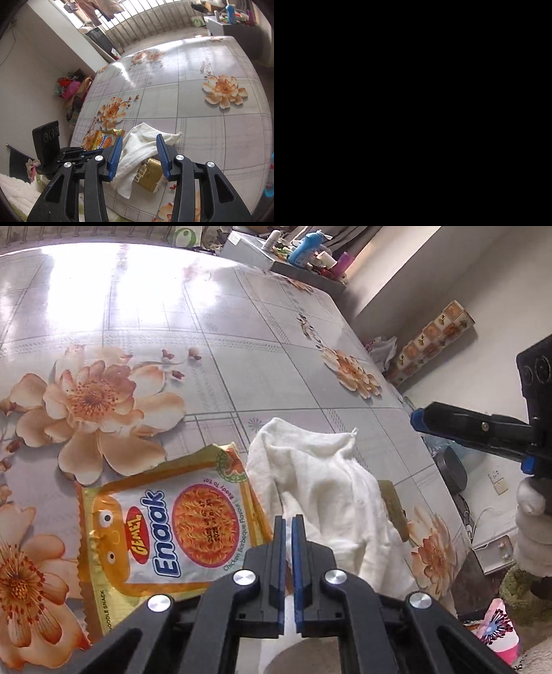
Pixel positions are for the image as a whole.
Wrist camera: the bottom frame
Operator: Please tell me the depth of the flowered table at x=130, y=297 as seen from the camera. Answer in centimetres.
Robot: The flowered table at x=130, y=297 sits 21.3 centimetres from the camera.
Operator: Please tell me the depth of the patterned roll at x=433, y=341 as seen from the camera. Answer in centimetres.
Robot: The patterned roll at x=433, y=341 sits 132.5 centimetres from the camera.
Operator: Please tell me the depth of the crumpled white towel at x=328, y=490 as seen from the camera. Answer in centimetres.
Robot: The crumpled white towel at x=328, y=490 sits 16.7 centimetres from the camera.
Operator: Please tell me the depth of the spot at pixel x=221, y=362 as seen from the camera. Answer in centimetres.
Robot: The spot at pixel x=221, y=362 sits 22.6 centimetres from the camera.
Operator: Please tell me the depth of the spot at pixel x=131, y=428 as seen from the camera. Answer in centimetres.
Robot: The spot at pixel x=131, y=428 sits 15.0 centimetres from the camera.
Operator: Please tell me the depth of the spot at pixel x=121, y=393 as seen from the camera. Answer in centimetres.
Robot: The spot at pixel x=121, y=393 sits 15.8 centimetres from the camera.
